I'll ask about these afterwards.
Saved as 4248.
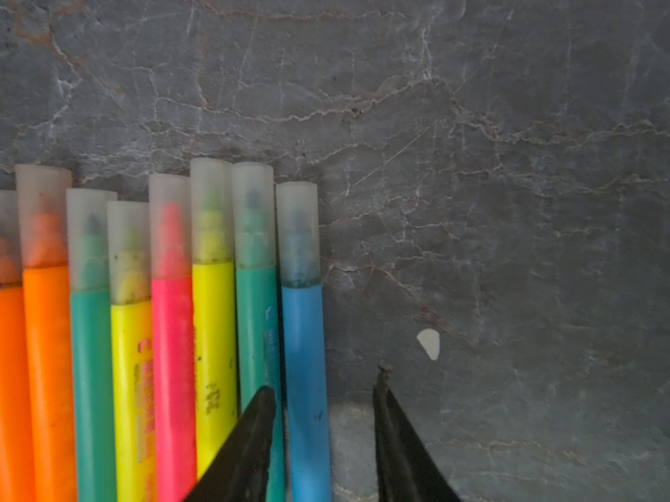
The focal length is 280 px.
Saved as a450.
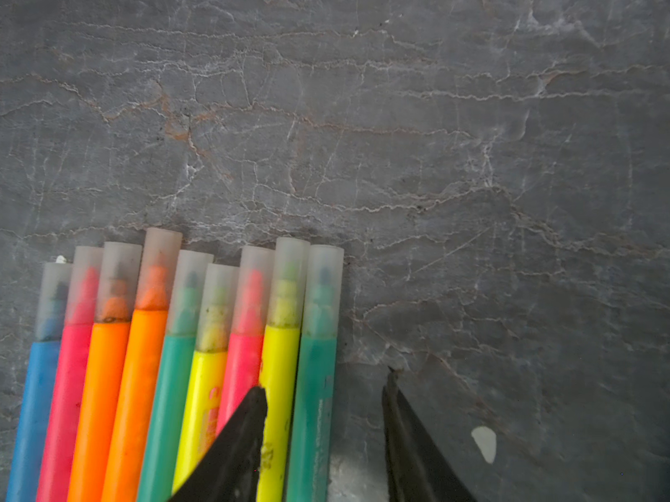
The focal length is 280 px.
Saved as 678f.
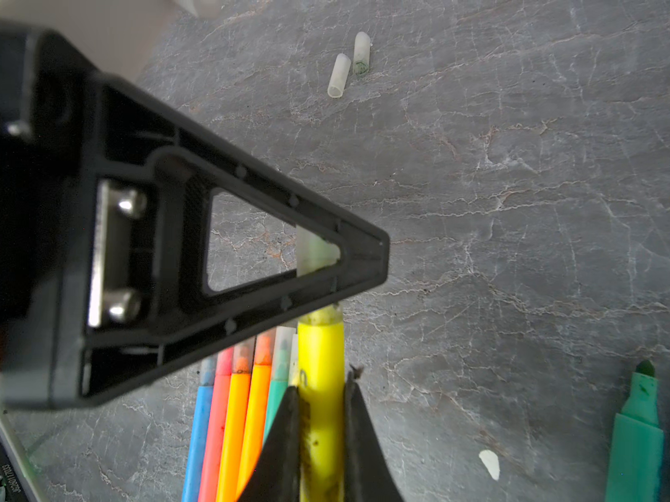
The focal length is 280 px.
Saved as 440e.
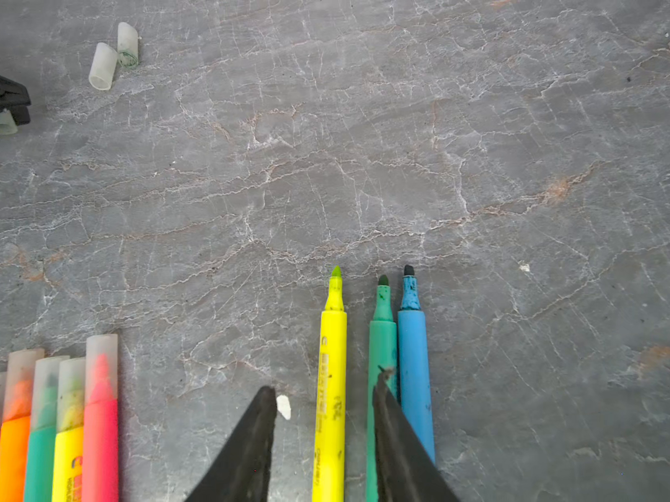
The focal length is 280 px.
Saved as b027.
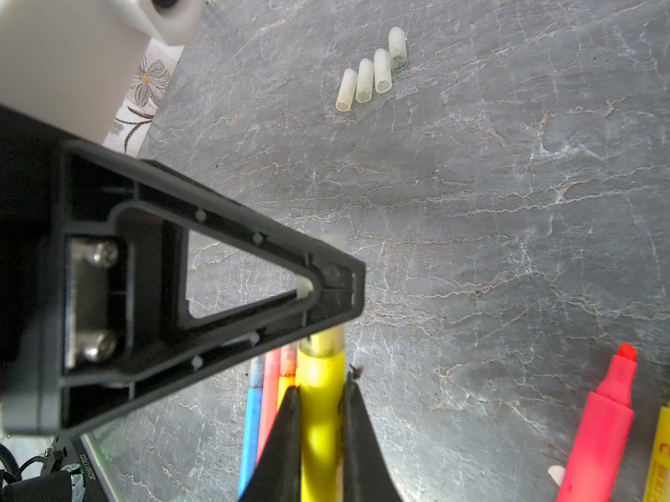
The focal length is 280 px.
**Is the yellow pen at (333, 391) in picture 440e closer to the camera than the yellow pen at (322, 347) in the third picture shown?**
No

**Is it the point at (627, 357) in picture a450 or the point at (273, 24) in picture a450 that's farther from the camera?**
point at (273, 24) in picture a450

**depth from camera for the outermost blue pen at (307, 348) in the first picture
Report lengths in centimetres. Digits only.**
10.7

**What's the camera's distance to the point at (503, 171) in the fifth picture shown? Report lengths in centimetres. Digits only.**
19.7

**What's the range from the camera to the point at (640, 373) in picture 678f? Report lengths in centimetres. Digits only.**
14.1

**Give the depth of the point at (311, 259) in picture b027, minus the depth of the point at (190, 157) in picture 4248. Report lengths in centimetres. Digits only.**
-2.8

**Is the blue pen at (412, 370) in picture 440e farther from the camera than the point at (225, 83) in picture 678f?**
No

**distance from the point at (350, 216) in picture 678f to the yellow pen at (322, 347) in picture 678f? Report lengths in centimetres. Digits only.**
3.7

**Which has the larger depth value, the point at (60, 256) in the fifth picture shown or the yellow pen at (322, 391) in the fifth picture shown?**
yellow pen at (322, 391) in the fifth picture shown

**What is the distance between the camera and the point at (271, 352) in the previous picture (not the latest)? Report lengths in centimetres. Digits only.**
17.0

